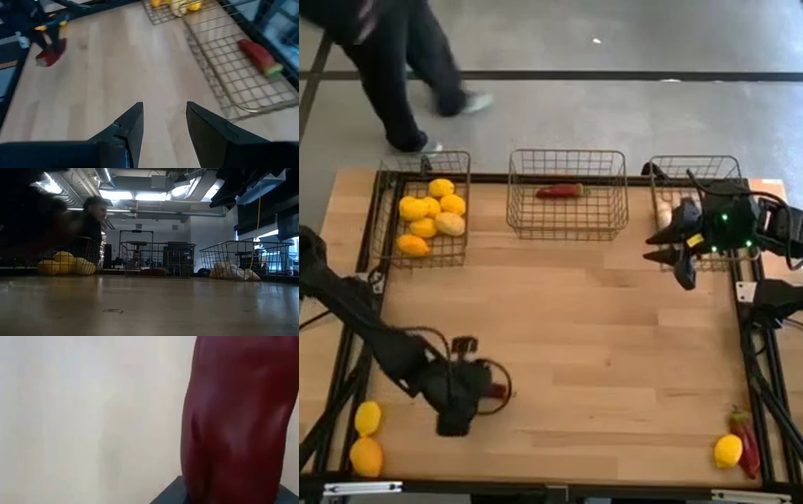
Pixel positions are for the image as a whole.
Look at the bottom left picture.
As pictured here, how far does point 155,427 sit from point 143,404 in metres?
0.016

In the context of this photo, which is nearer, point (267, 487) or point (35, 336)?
point (267, 487)

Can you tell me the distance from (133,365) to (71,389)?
42 mm

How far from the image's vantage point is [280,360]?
0.072 m

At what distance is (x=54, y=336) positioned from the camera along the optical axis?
0.197 m

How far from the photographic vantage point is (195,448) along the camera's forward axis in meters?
0.083

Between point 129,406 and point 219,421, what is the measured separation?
0.354 feet

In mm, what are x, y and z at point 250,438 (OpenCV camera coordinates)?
(28, 5, 76)

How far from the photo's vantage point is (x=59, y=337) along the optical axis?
0.197m

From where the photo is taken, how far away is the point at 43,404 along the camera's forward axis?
0.621 feet

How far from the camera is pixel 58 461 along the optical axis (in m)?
0.181

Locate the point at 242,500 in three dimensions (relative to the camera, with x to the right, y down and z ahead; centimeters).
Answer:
(2.7, 2.3, 7.8)

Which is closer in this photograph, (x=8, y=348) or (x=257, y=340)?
(x=257, y=340)

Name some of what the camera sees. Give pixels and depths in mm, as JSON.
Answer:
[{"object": "dark red chili pepper", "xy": [244, 431], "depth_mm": 77}]

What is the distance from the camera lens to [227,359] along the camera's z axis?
75mm

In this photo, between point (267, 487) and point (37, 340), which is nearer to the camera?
point (267, 487)

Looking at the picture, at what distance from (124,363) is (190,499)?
0.122 metres

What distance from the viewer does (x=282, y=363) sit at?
72 millimetres
